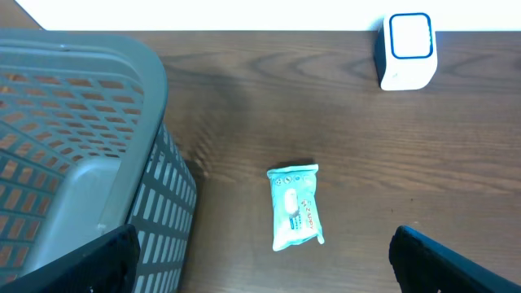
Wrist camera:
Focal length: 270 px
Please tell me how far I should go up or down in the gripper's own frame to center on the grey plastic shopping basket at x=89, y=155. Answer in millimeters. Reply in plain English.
You'd move 132 mm down.
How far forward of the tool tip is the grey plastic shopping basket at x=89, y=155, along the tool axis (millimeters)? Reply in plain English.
I'd say 318 mm.
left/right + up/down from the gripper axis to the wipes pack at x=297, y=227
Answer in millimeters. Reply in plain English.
It's 52 mm right and 206 mm down in the gripper's frame.
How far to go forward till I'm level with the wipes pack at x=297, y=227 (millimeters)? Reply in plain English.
229 mm more.
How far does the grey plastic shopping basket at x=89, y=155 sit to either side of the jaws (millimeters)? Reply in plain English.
Close to 289 mm left.
